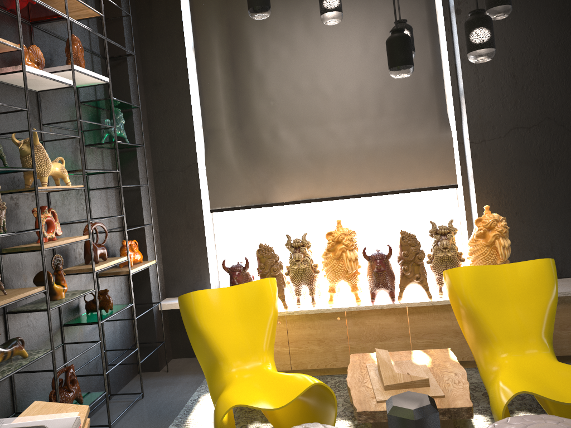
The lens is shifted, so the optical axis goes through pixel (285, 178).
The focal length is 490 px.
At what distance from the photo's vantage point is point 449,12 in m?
4.17

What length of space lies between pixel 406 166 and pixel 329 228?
3.05 ft

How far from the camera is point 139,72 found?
4.51m

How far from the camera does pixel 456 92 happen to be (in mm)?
4169

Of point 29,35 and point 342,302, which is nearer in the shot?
point 29,35

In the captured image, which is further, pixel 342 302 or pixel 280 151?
pixel 280 151

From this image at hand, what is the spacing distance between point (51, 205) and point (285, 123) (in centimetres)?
202

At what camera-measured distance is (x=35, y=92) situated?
10.7ft

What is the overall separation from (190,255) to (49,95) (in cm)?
186

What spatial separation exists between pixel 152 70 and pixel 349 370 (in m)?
3.11

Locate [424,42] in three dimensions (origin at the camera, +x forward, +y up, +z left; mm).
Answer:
(4209, 1158, -1183)

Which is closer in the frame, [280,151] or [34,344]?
[34,344]

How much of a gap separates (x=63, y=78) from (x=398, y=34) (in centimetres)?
210

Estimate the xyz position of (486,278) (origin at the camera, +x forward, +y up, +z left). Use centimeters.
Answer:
(292, -60, -119)

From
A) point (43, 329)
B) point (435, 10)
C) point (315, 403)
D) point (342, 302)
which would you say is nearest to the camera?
point (315, 403)

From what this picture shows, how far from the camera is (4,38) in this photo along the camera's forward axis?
3016 mm

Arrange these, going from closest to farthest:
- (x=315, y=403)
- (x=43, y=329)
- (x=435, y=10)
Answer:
(x=315, y=403) < (x=43, y=329) < (x=435, y=10)

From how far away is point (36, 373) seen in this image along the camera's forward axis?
2.98 meters

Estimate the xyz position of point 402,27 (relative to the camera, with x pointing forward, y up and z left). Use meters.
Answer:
(2.74, 0.84, -0.65)

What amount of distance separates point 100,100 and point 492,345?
125 inches

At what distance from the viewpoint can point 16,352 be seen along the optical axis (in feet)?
8.38

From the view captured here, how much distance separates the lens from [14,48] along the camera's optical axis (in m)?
2.69

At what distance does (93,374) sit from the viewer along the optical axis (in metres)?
3.24
